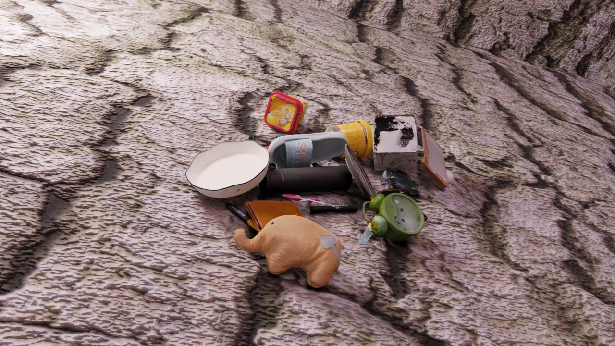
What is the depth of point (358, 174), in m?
1.170
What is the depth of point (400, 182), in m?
1.264
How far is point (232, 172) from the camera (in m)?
1.048
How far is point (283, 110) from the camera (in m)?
1.350
